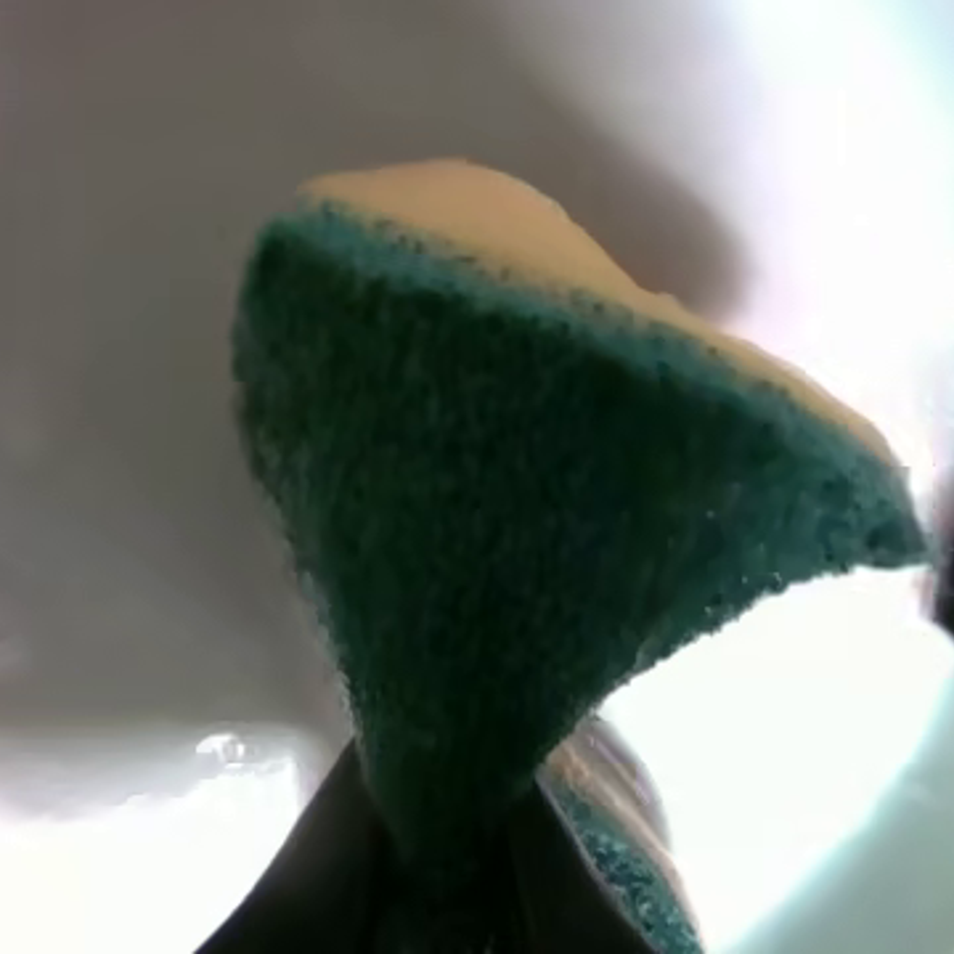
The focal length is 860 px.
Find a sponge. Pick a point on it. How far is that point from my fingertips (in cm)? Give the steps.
Where the fingertips would meet: pixel (419, 783), depth ≈ 9.5 cm
Sponge: pixel (557, 475), depth ≈ 7.5 cm
Ahead = object depth − fingertip depth = 7.5 − 9.5 = -2.0 cm
Right of the fingertips ≈ 1.2 cm
Down from the fingertips ≈ -3.4 cm
Straight-line distance = √(ahead² + right² + down²) = √((-2.0)² + 1.2² + (-3.4)²) = 4.1 cm
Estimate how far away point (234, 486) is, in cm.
9.7
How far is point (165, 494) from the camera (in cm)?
9.7
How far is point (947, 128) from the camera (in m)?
0.108
